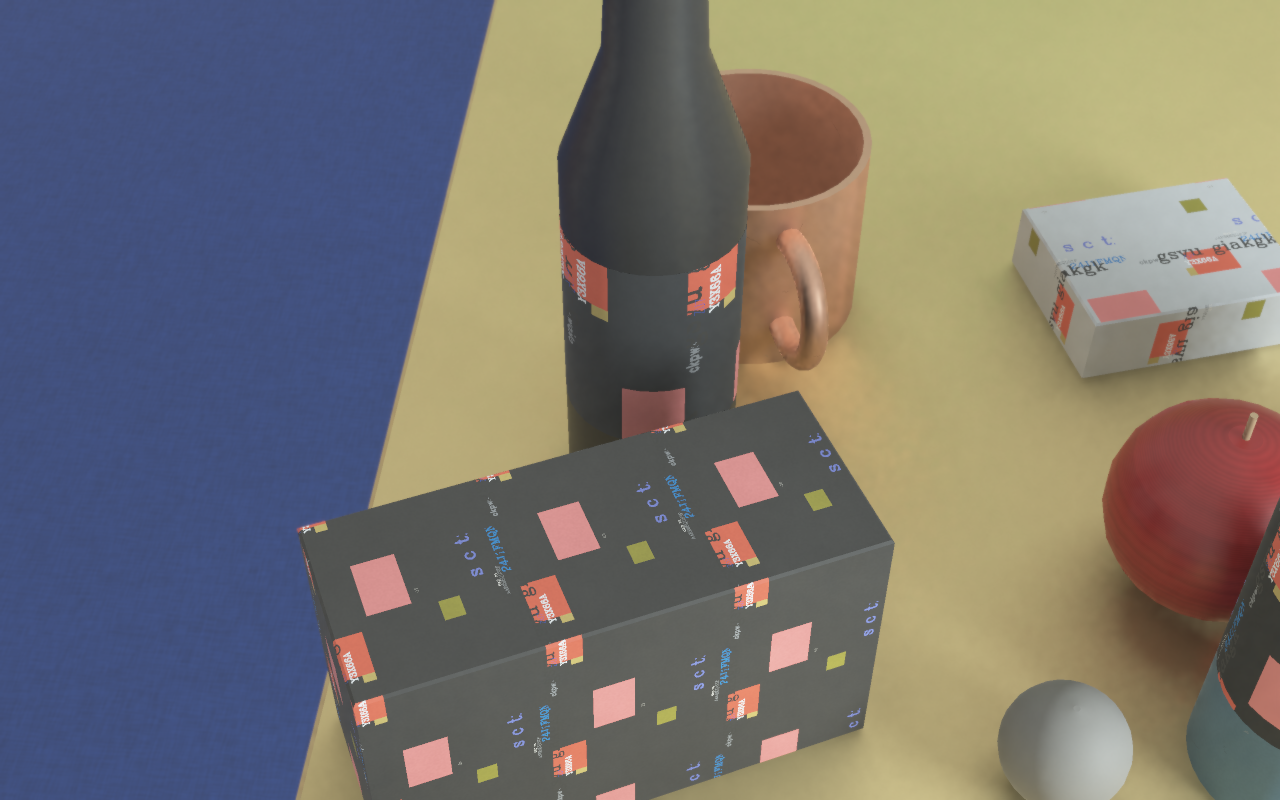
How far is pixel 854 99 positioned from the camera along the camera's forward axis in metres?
0.780

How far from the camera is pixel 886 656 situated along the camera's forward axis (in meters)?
0.560

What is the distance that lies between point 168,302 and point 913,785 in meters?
1.219

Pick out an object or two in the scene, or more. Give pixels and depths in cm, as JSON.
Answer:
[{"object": "box", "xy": [1152, 276], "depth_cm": 65.0}]

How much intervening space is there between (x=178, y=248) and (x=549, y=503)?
4.139ft

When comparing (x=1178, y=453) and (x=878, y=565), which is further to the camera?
(x=1178, y=453)

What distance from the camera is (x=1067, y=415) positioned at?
638 millimetres

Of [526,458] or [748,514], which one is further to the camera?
[526,458]

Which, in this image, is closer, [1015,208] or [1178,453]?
[1178,453]

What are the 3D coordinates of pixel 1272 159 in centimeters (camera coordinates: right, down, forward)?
(28.0, -10.7, 74.9)

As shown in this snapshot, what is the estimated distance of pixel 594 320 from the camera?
0.541m

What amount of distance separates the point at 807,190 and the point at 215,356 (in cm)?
97.3

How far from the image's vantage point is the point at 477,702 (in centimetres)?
45.2

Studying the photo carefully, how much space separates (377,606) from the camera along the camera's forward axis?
1.498 feet

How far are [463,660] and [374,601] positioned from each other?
1.26 inches

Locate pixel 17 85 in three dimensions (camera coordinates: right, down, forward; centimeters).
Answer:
(-68.1, -34.4, 184.9)

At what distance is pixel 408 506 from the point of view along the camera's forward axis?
482 mm

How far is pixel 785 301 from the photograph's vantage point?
0.636m
